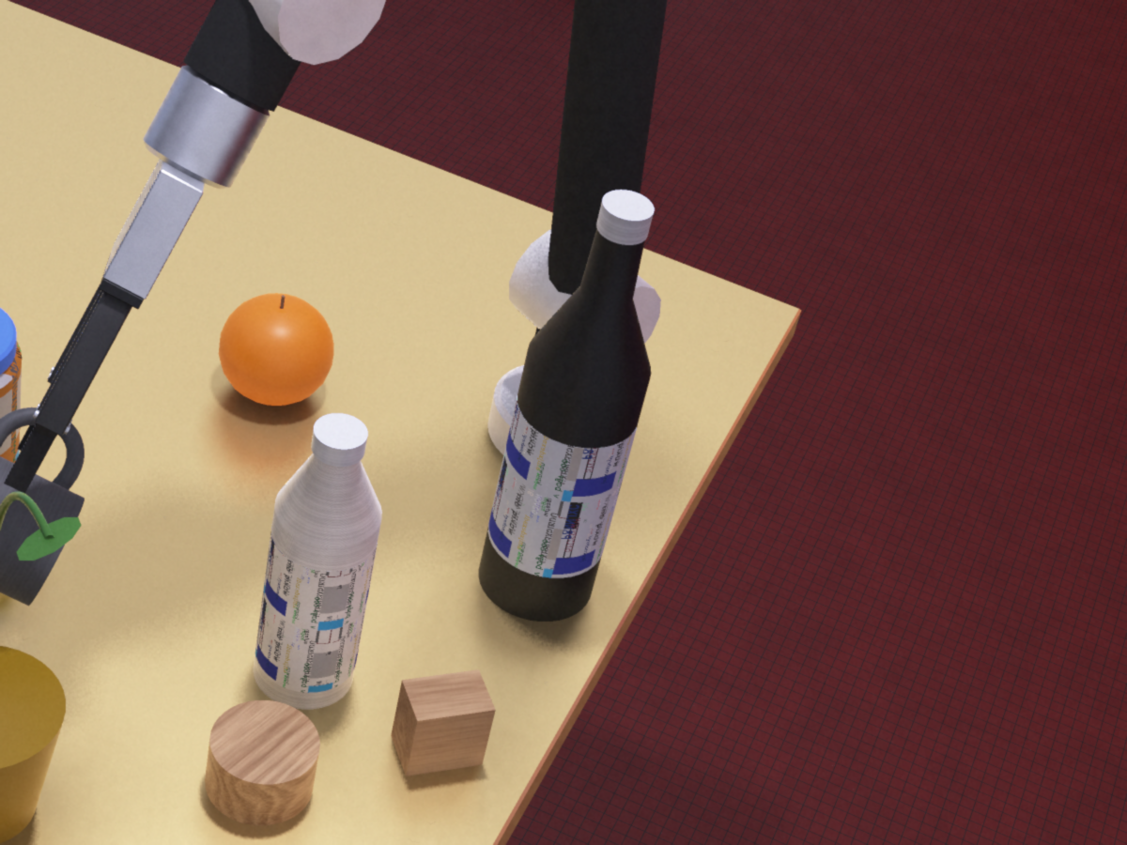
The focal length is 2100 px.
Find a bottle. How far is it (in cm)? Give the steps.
Position in the image: (572, 431)
Edges: (519, 390), (637, 420)
Size in pixels = √((637 - 519)² + (420 - 390)²) = 122 px
Real size ≈ 7.3 cm
Depth = focal length × real size / size in pixels = 2100 × 7.3 / 122 = 125.7 cm
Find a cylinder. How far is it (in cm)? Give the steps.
Position in the image: (261, 762)
Edges: (253, 825), (270, 700)
Size in pixels = √((270 - 253)² + (825 - 700)²) = 126 px
Real size ≈ 7.2 cm
Depth = focal length × real size / size in pixels = 2100 × 7.2 / 126 = 120.0 cm
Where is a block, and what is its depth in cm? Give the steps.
Position in the image: (442, 722)
Edges: (392, 729), (493, 715)
Size in pixels = √((493 - 392)² + (729 - 715)²) = 102 px
Real size ≈ 6.3 cm
Depth = focal length × real size / size in pixels = 2100 × 6.3 / 102 = 129.7 cm
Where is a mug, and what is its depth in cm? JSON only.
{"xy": [20, 519], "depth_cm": 112.7}
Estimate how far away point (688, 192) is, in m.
3.265
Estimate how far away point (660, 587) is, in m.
2.575
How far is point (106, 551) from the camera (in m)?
1.330
